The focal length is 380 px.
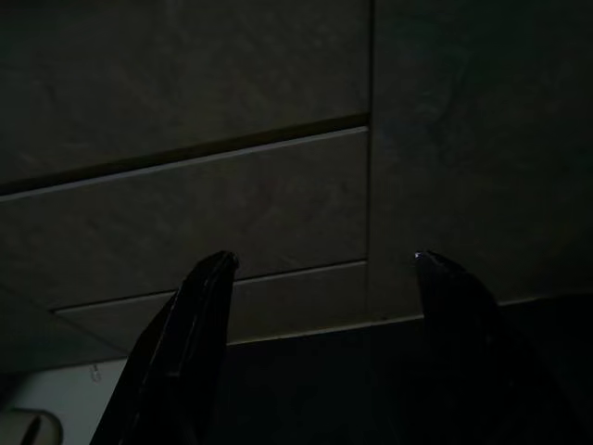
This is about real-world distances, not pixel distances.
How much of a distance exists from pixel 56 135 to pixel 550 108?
43.3 centimetres

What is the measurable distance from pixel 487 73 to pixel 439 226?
21.5cm

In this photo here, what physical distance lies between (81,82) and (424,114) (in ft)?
0.904

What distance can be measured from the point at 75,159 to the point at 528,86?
0.398 m

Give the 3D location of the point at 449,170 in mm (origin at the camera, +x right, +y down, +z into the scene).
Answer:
(155, -48, 398)

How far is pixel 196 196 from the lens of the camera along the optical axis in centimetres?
38.5

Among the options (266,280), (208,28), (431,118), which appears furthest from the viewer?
(266,280)

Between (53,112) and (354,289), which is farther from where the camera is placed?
(354,289)

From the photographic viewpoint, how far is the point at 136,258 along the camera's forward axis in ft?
1.524

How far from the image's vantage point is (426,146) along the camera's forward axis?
14.43 inches

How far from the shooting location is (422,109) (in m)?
0.330

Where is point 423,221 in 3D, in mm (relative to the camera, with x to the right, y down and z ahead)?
(150, 6, 466)

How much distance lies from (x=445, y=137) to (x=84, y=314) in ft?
1.834

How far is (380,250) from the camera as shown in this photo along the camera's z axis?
0.510 metres

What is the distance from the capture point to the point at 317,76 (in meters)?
0.294

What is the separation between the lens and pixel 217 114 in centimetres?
31.0

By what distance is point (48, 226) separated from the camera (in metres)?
0.402

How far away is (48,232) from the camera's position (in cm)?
40.9

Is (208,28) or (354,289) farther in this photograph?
(354,289)

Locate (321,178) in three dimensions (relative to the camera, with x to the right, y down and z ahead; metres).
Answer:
(0.021, -0.038, 0.384)

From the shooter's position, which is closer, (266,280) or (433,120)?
(433,120)

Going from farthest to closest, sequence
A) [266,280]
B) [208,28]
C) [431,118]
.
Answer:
[266,280]
[431,118]
[208,28]

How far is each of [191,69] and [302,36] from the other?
0.084 m
